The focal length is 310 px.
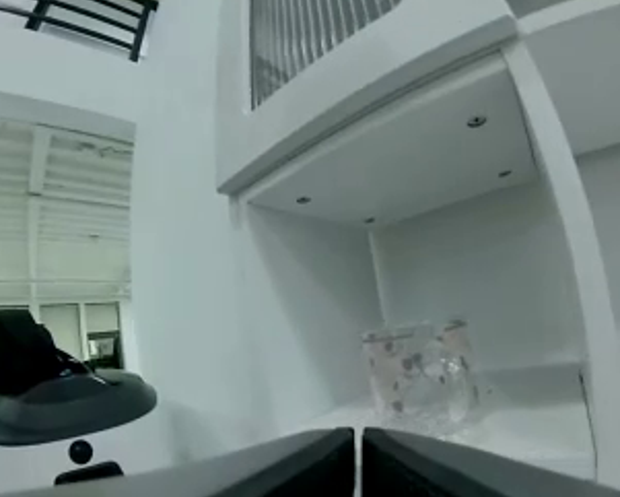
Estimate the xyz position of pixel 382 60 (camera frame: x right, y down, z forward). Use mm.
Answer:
(46, -133, 200)

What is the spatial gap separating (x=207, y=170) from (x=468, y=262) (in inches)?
32.84

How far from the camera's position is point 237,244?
12.80 inches

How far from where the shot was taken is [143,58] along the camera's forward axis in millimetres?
2018

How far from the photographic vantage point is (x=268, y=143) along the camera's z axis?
0.278 meters

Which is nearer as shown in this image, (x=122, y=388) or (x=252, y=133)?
(x=252, y=133)

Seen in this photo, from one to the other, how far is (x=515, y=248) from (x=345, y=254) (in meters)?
0.223

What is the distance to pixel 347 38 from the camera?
0.755 ft

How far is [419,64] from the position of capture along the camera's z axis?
0.185 meters

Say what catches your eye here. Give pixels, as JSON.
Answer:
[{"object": "cup", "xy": [417, 370]}]

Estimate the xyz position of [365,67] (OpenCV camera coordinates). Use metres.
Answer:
(0.036, -0.133, 0.210)

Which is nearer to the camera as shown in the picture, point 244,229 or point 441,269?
point 244,229

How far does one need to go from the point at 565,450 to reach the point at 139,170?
6.081ft

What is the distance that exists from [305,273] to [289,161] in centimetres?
12.9

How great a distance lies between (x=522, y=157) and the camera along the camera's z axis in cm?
26.4

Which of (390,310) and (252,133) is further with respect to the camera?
(390,310)

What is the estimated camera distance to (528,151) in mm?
250

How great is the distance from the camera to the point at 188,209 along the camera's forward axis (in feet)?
3.393
